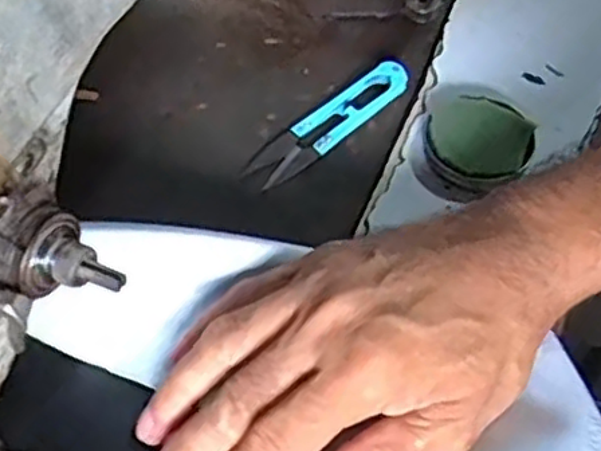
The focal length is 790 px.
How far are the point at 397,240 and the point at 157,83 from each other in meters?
0.178

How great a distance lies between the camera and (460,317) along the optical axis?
28.3cm

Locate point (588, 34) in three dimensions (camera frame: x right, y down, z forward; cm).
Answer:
(16.6, -11.1, 43.8)

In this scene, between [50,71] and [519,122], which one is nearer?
[50,71]

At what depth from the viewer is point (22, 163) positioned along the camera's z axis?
211 millimetres

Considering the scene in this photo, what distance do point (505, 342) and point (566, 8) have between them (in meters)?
0.249

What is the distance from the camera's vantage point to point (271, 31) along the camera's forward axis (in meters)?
0.451

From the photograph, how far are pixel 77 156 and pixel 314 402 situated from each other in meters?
0.205

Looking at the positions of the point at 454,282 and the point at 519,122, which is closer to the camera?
the point at 454,282

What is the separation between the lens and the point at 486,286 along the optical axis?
291mm

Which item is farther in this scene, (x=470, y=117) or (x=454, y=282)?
(x=470, y=117)

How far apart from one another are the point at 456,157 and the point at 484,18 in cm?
10.9

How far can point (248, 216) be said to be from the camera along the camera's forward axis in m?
0.385

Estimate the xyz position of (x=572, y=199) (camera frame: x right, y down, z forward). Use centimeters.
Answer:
(10.8, -1.0, 30.6)

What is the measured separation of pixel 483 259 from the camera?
29.7 centimetres

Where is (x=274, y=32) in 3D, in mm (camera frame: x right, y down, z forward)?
(-14, -109, 450)

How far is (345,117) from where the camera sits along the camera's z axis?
16.03 inches

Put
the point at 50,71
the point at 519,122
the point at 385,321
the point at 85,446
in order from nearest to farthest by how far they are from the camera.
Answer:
1. the point at 50,71
2. the point at 385,321
3. the point at 85,446
4. the point at 519,122

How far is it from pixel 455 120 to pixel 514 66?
0.212 ft

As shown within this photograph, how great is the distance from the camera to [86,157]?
0.414 metres

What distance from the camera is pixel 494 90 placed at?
407 mm

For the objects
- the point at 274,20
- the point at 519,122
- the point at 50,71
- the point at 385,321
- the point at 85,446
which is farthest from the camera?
the point at 274,20

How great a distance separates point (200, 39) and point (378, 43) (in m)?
0.099
